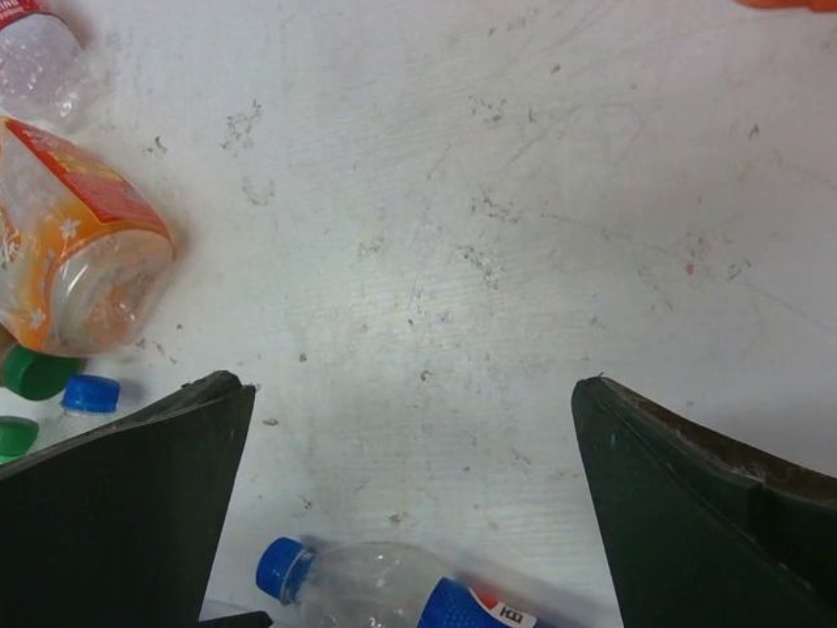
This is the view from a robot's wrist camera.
If the robot shifts sideways to the camera's right, does it go away from or toward the bottle at (52, 238)?
=> away from
A puck slides from the blue cap at (92, 393) horizontally toward the right border of the image. Will it go over the image's central vertical line?
=> yes
